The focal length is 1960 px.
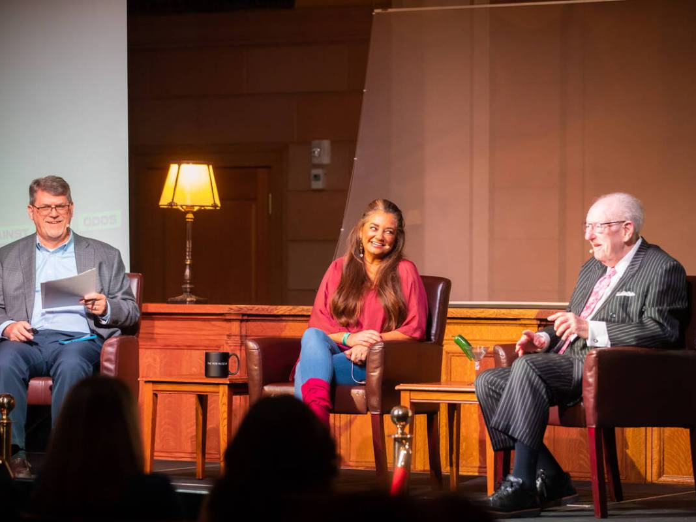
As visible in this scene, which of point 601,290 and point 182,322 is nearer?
point 601,290

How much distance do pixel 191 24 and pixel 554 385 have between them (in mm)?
8490

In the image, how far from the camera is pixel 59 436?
8.20ft

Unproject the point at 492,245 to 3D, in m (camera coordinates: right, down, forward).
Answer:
(0.72, -0.08, 9.84)

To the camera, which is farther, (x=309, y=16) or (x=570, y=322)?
(x=309, y=16)

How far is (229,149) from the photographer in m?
14.4

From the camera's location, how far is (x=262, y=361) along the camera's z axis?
24.1 ft

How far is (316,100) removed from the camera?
1394cm

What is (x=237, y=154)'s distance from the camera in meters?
14.4

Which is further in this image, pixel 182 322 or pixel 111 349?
pixel 182 322

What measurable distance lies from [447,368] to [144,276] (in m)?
6.80

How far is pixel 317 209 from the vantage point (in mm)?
14047

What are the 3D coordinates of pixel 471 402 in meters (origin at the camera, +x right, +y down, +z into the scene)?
(0.42, 0.48, 6.73)

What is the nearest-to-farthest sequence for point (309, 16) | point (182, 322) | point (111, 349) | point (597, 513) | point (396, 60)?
point (597, 513), point (111, 349), point (182, 322), point (396, 60), point (309, 16)

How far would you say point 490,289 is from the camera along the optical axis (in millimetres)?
9742

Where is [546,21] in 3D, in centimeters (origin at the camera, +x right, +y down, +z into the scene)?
(103, -125, 1025)

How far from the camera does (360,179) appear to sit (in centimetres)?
1006

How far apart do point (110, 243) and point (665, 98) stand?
2869 mm

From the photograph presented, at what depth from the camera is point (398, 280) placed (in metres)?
7.57

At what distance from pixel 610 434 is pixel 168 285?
26.5ft

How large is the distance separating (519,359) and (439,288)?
1.45 m

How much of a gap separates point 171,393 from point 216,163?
6.78 meters

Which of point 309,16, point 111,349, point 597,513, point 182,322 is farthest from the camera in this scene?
point 309,16
